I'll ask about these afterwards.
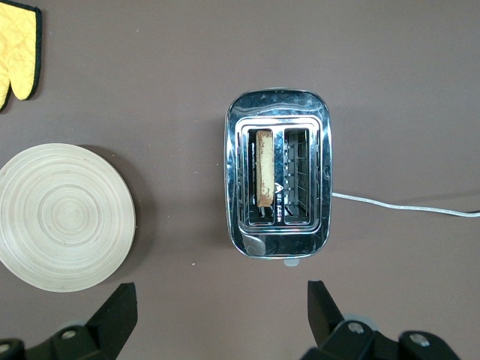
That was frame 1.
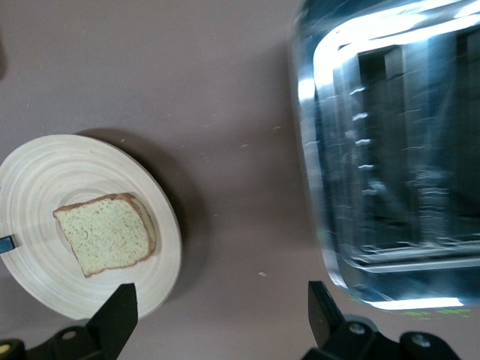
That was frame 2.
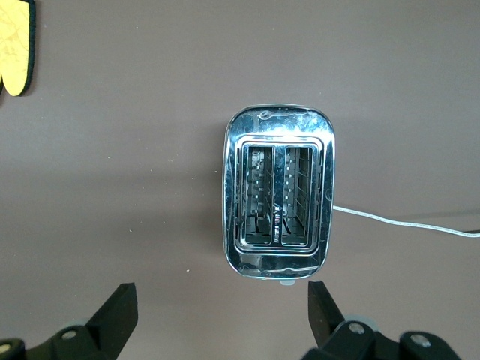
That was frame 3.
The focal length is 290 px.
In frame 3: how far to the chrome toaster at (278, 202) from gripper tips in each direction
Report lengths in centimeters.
6.4 to the right, 0.2 up, 24.0 forward

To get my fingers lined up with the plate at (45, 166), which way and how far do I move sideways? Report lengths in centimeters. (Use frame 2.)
27.4 to the left

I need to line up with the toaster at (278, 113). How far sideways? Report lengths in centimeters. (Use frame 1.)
6.5 to the right

